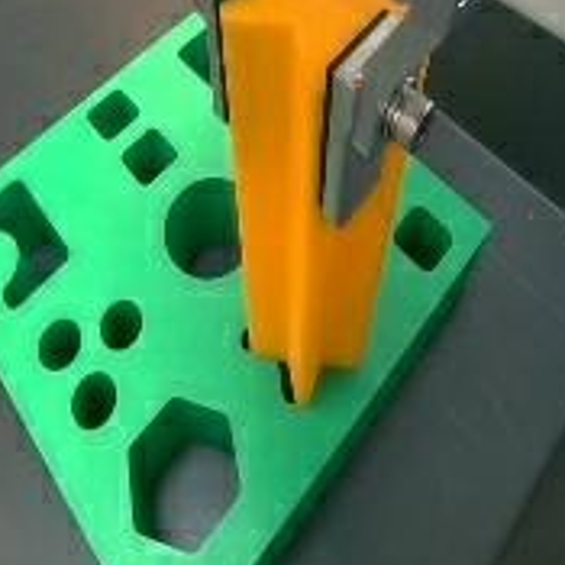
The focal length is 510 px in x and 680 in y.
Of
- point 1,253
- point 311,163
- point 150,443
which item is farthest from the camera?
point 1,253

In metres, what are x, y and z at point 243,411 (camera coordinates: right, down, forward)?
(-0.018, 0.046, 0.241)

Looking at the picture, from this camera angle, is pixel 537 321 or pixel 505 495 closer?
pixel 505 495

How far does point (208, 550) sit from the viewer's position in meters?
0.218

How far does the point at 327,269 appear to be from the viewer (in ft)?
0.563

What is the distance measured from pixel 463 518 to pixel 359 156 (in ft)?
0.659

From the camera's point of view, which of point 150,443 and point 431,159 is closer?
point 150,443

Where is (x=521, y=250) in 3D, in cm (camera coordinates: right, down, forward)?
(15.7, -1.6, 33.6)

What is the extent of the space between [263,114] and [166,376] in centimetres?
13.9

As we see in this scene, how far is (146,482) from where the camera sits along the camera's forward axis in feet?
0.862

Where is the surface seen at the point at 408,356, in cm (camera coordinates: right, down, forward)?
(6.7, 2.9, 27.3)

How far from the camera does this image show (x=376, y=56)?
0.106 meters

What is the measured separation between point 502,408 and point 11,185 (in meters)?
0.305

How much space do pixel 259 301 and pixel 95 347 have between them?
0.104 metres

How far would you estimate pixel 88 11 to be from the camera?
1.428 ft

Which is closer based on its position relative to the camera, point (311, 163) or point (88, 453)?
point (311, 163)

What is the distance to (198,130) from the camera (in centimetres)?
31.0

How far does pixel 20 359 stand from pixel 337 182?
0.645ft

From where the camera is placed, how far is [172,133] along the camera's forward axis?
309 mm

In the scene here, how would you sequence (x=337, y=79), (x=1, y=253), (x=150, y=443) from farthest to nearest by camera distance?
(x=1, y=253) → (x=150, y=443) → (x=337, y=79)

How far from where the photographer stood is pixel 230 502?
0.273 m

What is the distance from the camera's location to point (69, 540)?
26.5 centimetres

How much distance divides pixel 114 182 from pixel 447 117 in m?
0.246
